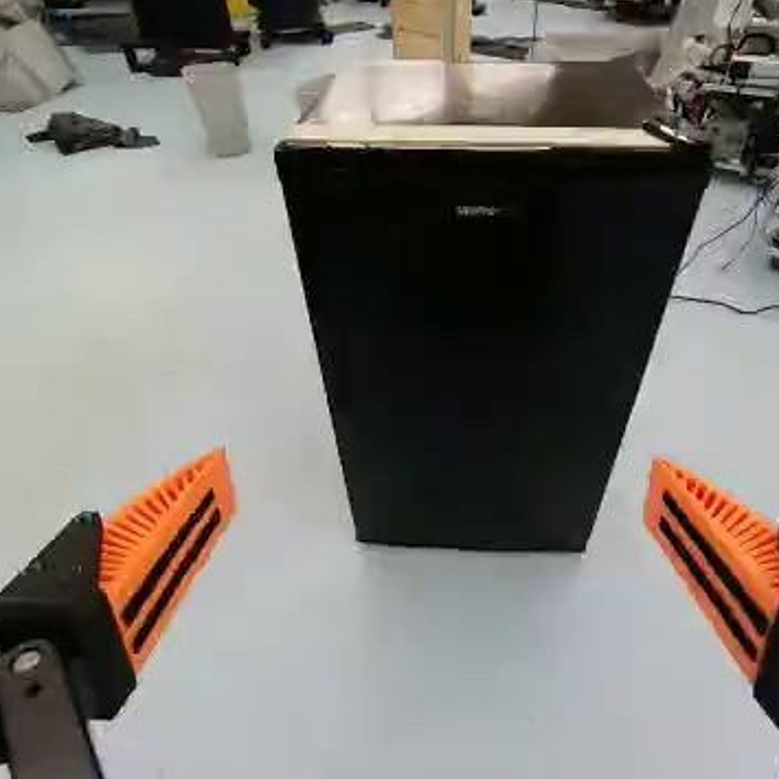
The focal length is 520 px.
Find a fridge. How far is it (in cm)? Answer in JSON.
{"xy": [490, 341], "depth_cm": 69.7}
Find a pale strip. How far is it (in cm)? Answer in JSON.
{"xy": [490, 139], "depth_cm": 56.8}
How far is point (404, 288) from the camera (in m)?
0.654
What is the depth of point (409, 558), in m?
1.027
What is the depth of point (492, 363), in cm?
72.2
